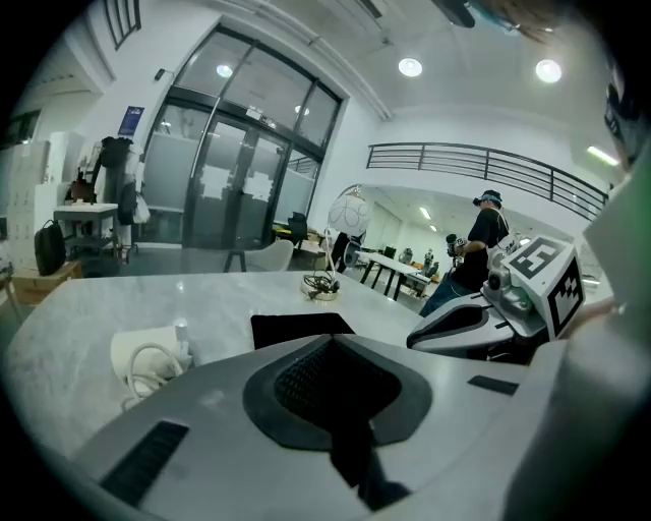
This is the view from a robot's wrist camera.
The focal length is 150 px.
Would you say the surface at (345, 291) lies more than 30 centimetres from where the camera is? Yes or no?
Yes.
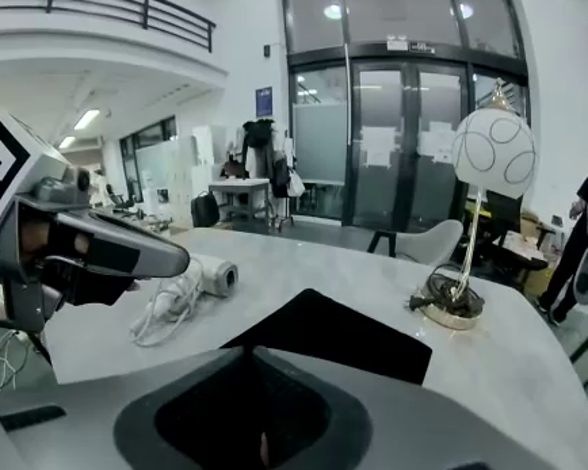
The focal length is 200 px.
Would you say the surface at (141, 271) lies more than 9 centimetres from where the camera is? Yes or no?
Yes.
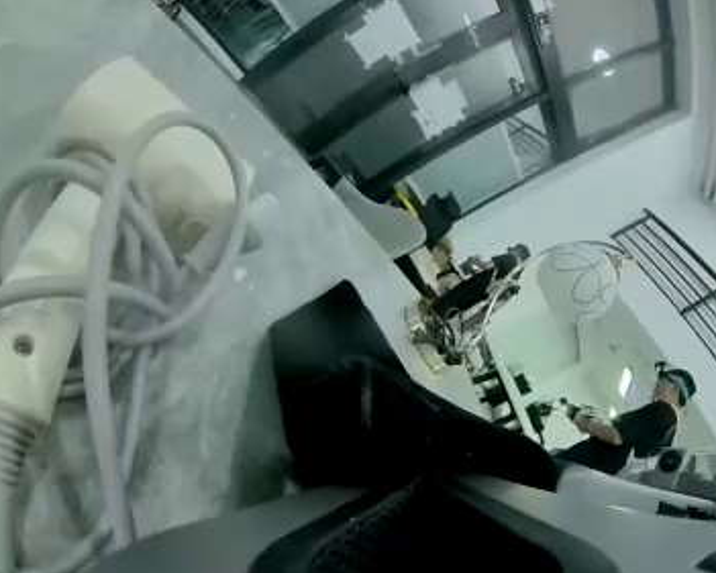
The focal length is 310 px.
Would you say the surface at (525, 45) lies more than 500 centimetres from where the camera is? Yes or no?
No.
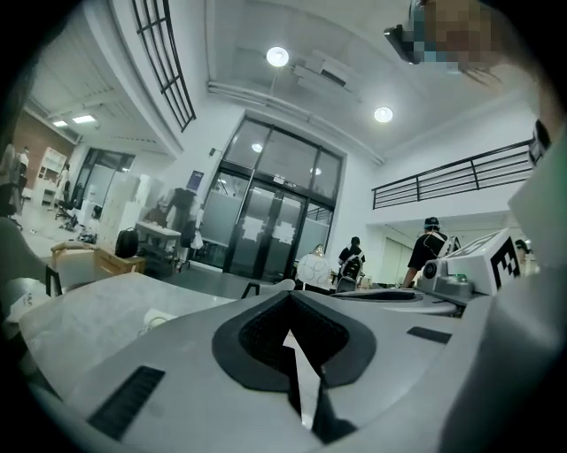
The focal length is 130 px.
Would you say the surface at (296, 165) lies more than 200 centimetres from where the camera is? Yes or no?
Yes.
